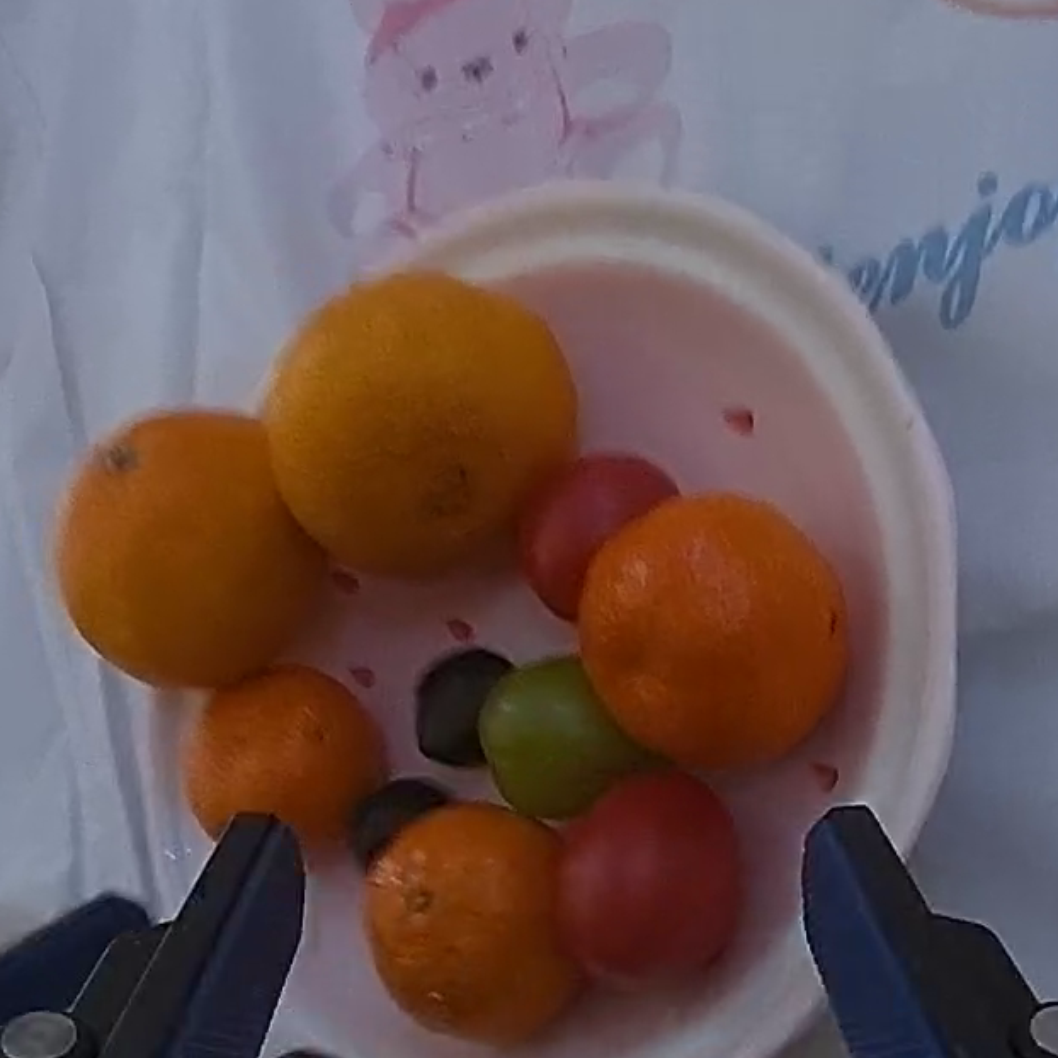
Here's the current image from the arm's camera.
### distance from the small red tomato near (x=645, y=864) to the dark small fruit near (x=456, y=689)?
Best guess: 6.3 cm.

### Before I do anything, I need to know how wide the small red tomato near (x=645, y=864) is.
3.0 cm, roughly.

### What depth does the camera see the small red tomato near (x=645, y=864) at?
I'd say 15.7 cm.

